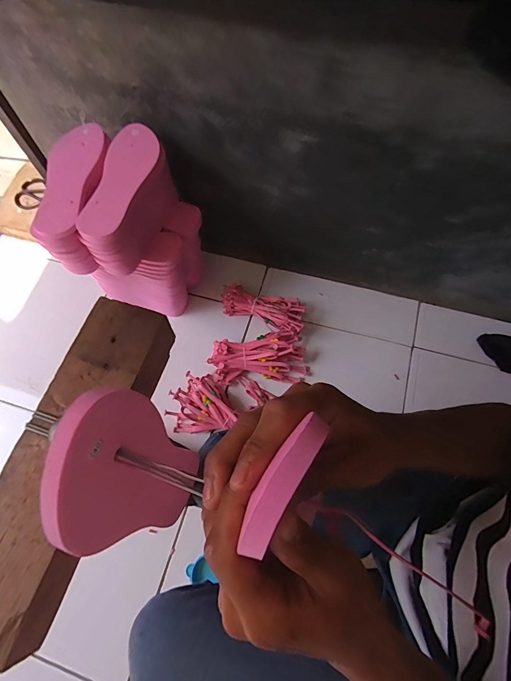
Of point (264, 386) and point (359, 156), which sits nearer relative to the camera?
point (359, 156)

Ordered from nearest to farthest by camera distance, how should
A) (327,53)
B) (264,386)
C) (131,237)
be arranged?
1. (327,53)
2. (131,237)
3. (264,386)

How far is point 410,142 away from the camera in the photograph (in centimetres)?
53.1

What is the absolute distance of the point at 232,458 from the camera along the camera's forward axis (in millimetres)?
187

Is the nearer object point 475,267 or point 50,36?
point 50,36

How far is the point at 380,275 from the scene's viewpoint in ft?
2.687

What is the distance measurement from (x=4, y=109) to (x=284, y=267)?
2.335ft

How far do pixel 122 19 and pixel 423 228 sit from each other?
602 mm

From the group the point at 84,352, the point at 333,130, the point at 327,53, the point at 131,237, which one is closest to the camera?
the point at 84,352

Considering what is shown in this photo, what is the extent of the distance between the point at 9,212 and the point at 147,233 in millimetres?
579

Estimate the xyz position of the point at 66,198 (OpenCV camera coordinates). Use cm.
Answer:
(-31.8, -23.9, 58.2)

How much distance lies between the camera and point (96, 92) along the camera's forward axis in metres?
0.630

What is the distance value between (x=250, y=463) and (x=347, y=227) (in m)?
0.658

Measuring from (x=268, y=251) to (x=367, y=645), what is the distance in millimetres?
791

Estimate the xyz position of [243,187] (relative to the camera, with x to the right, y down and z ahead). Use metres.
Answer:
(-0.026, -0.318, 0.721)

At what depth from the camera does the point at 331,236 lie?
762 millimetres

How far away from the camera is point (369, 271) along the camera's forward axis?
818mm

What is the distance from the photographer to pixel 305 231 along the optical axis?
0.773 meters

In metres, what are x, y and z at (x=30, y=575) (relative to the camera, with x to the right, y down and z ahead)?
(-0.125, 0.130, 0.192)

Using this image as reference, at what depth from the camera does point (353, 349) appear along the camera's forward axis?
0.829 metres

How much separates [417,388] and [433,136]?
0.511 meters

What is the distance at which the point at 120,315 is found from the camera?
254mm
